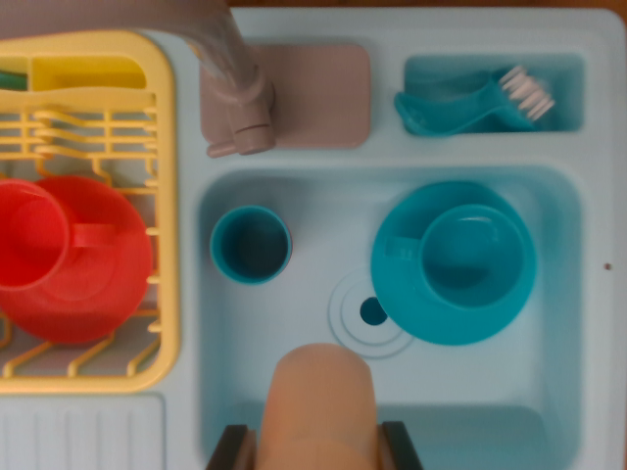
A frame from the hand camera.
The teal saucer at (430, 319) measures 97 mm across.
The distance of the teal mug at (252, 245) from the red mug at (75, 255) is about 102 mm.
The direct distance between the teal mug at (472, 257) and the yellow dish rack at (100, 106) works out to 233 mm.
